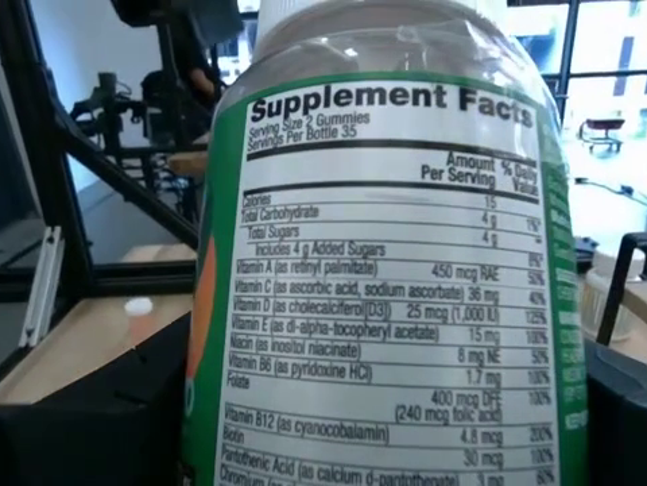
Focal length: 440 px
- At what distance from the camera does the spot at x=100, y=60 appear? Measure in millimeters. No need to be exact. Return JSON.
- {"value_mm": 3063}
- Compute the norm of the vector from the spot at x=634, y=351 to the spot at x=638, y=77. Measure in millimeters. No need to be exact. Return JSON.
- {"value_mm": 4380}
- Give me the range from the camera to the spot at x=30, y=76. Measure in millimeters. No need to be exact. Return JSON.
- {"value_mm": 501}
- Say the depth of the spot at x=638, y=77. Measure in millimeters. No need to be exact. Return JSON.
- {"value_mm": 3761}
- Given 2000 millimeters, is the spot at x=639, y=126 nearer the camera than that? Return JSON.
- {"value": false}
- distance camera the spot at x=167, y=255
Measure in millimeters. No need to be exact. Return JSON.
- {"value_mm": 705}
